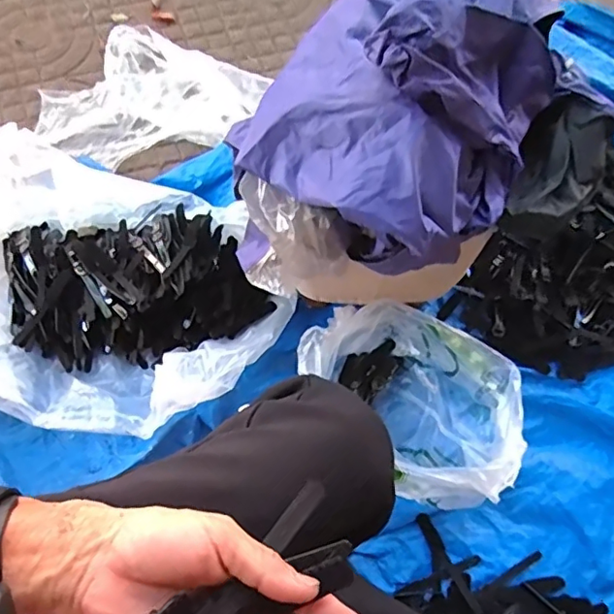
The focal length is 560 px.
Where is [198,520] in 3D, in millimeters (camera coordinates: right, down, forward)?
(-53, 105, 261)

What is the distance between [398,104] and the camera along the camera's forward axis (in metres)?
0.57

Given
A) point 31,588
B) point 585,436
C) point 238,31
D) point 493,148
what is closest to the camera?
point 31,588

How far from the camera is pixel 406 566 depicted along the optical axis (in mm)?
737

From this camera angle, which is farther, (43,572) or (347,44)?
(347,44)

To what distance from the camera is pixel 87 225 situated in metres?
0.86

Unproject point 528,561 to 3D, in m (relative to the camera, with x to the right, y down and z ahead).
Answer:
(0.305, 0.353, 0.764)

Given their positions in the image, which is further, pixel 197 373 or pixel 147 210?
pixel 147 210

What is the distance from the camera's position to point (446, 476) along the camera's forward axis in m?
0.70

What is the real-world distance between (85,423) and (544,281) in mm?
740

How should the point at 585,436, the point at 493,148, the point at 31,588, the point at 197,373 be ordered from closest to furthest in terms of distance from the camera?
1. the point at 31,588
2. the point at 493,148
3. the point at 197,373
4. the point at 585,436

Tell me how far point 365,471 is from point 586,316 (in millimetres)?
690

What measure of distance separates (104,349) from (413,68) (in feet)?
1.81

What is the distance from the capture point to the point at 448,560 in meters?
0.74

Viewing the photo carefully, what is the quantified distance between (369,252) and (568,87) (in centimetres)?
31.2

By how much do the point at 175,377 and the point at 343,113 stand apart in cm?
38.7

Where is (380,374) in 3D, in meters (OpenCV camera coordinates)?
(0.108, 0.103, 0.833)

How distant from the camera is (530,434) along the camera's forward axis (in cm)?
85.1

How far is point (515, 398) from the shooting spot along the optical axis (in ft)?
2.49

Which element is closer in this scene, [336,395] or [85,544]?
[85,544]

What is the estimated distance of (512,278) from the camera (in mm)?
931

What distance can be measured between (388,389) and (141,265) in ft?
1.35

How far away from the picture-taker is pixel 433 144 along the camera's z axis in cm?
57.4
